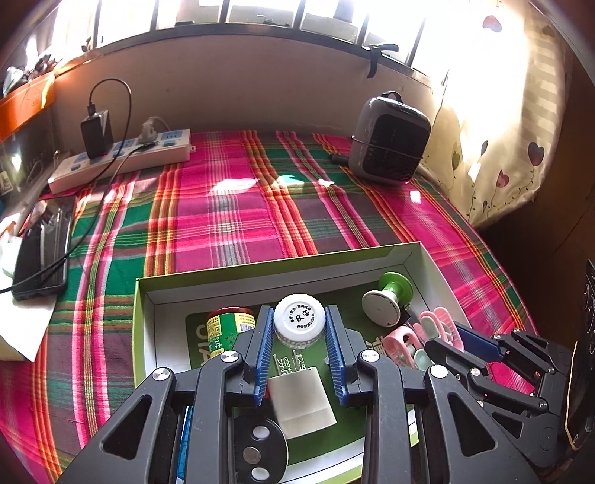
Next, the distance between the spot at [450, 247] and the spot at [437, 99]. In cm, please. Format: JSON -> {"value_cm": 41.2}
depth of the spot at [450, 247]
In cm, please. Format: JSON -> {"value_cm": 27.3}
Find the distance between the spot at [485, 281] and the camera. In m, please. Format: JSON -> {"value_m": 0.244}
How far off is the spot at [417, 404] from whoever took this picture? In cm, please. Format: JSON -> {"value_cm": 6.2}
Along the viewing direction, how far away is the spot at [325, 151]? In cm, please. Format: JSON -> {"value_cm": 37.8}
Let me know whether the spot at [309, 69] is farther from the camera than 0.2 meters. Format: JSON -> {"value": true}
